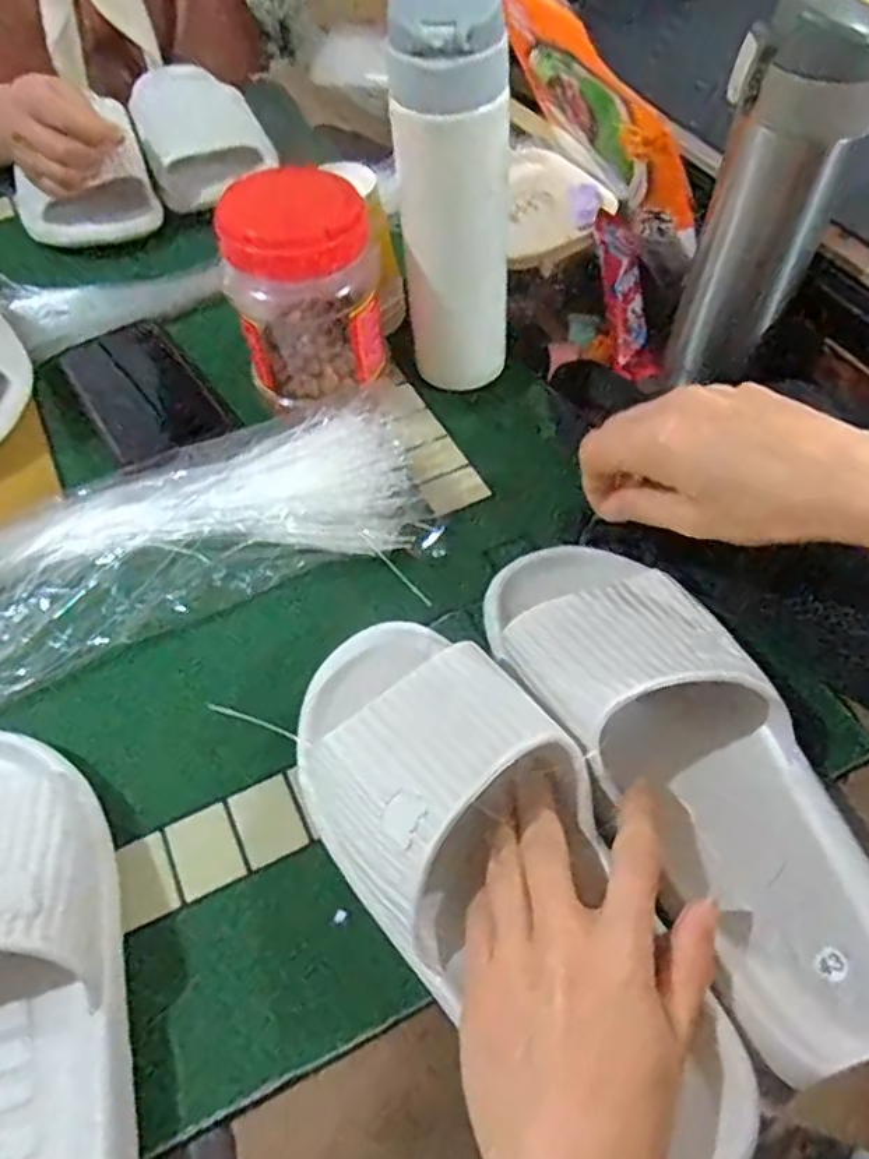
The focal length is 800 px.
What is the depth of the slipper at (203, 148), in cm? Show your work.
Edges: (142, 74), (219, 199)
Physical size parallel to the image plane ≈ 13.4 cm
Apparent size = sqrt((219 - 142)^2 + (199 - 74)^2) = 147 px
Depth = focal length * physical size / apparent size = 800 * 13.4 / 147 = 72.9 cm
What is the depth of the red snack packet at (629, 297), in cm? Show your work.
Edges: (606, 213), (636, 384)
Physical size parallel to the image plane ≈ 11.9 cm
Apparent size = sqrt((636 - 606)^2 + (384 - 213)^2) = 174 px
Depth = focal length * physical size / apparent size = 800 * 11.9 / 174 = 54.7 cm
